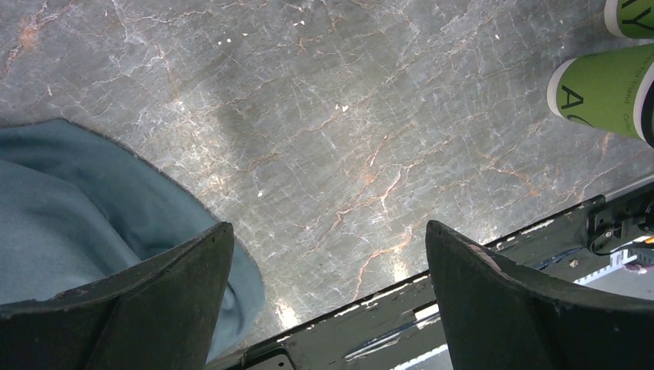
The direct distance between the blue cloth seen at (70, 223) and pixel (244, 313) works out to 6.4 in.
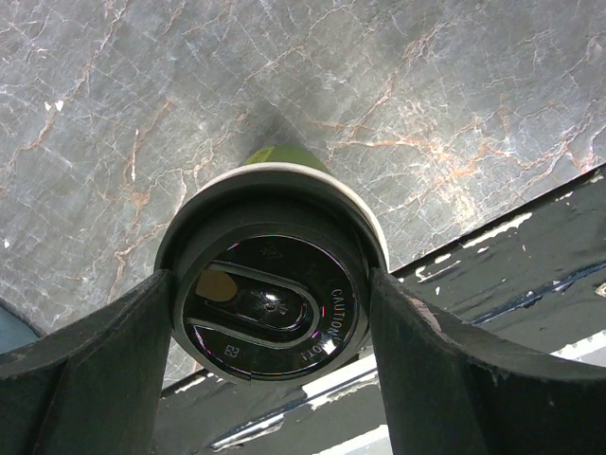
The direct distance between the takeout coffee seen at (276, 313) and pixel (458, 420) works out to 3.1 in.
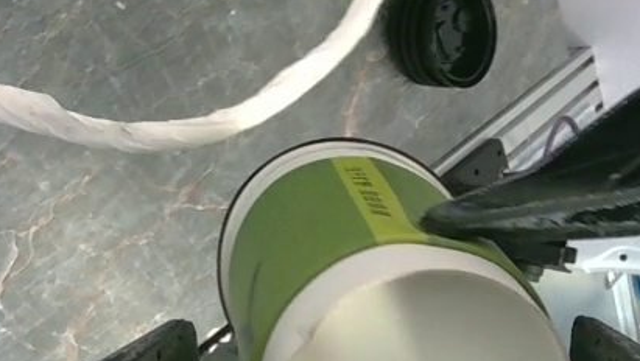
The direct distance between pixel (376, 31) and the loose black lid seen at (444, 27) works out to 2.3 in.
